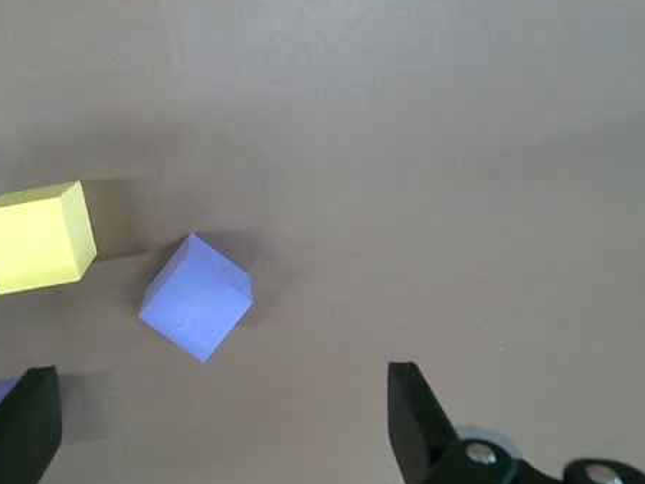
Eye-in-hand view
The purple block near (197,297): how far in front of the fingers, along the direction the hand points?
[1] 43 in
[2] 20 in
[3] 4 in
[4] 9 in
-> [4] 9 in
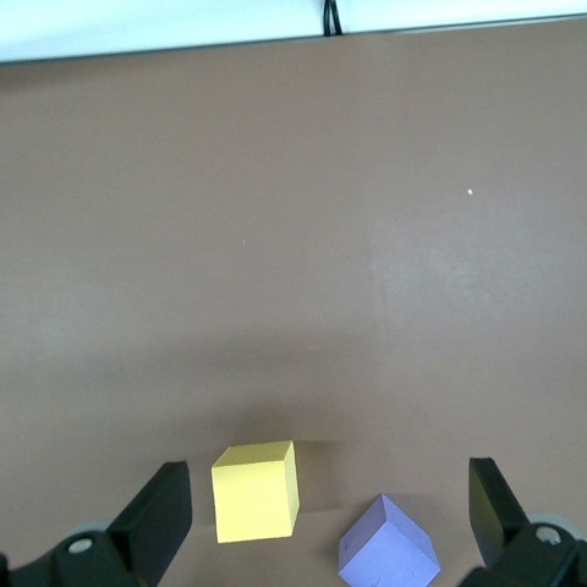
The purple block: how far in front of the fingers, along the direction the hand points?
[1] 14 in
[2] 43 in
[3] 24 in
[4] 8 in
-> [4] 8 in
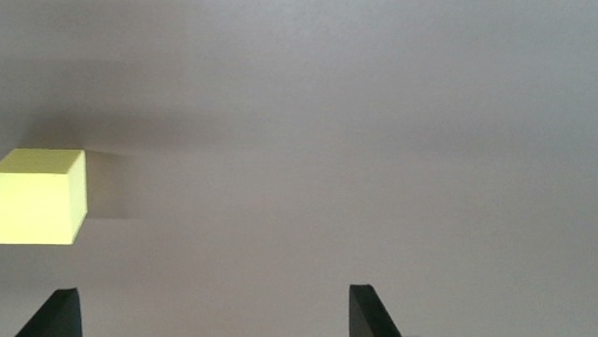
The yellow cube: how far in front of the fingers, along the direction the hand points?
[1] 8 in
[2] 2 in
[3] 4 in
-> [1] 8 in
